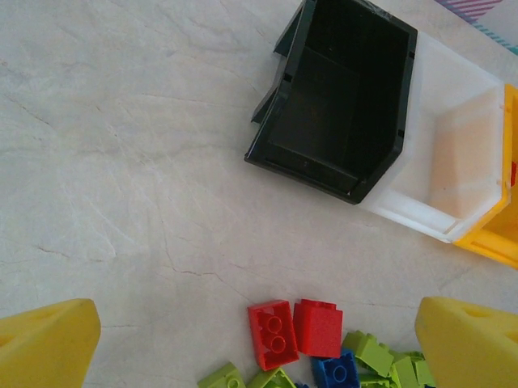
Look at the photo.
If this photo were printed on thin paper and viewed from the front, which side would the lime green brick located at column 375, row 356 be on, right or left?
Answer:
Right
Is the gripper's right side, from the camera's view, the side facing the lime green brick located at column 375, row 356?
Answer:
Yes
